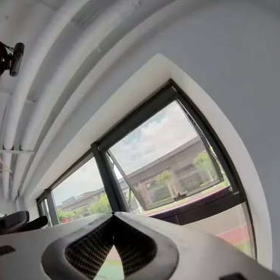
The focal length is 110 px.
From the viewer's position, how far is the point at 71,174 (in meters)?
1.25

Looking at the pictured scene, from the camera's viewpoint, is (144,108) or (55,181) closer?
(144,108)

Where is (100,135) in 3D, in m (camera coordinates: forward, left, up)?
(0.985, 0.360, 0.043)

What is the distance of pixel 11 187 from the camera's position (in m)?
1.21

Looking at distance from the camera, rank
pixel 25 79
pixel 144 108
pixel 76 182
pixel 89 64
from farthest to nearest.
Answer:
pixel 76 182
pixel 144 108
pixel 89 64
pixel 25 79

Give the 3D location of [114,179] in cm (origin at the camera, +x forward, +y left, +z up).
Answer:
(90.9, 21.4, -34.4)

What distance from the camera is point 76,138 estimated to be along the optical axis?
83.3cm

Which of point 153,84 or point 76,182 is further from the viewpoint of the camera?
point 76,182

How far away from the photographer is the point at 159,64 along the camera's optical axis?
64.9cm

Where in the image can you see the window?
(171, 166)

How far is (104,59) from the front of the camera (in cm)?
66.0

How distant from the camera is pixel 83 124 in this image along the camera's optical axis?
0.77m

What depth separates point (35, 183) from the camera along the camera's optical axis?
3.891ft

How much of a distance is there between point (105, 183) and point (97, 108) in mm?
624

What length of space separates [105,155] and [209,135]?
83.3cm

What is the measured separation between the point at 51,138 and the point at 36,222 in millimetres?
1089

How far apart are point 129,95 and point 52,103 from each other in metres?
0.57

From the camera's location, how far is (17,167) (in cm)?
92.4
